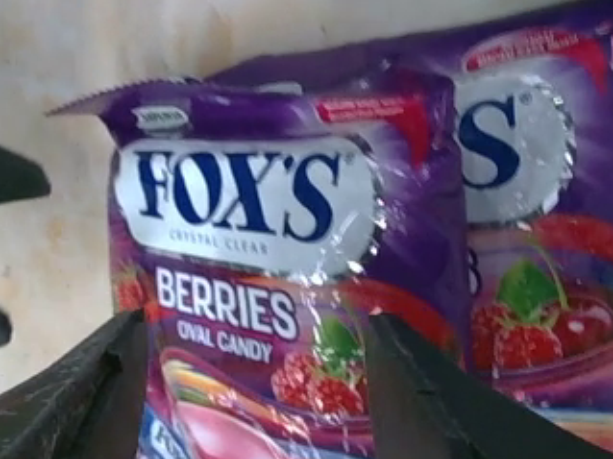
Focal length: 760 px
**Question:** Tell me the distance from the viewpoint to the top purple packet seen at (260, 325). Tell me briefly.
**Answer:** It's 18.1cm away.

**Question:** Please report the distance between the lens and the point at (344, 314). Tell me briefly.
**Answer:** It's roughly 16.4cm from the lens.

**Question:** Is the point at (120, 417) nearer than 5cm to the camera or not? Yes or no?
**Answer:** No.

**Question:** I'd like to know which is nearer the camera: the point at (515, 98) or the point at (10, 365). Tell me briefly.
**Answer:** That would be the point at (515, 98).

